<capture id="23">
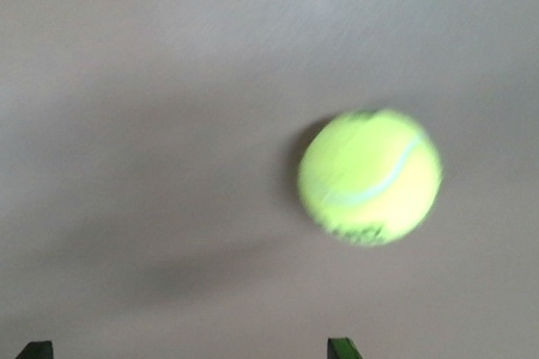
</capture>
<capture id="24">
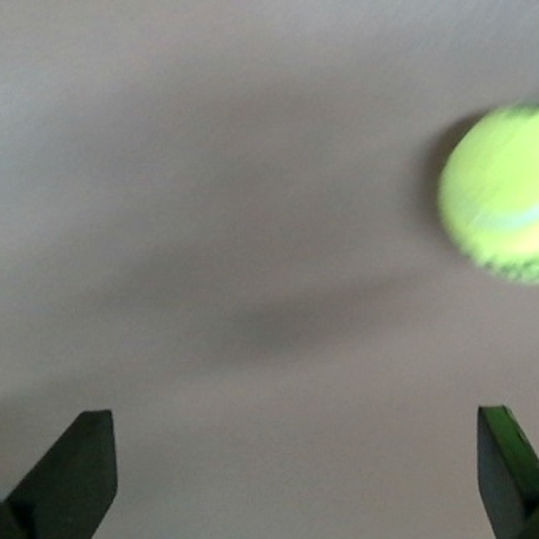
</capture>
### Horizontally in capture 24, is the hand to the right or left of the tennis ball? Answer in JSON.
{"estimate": "left"}

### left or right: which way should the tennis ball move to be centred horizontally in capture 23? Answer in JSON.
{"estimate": "left"}

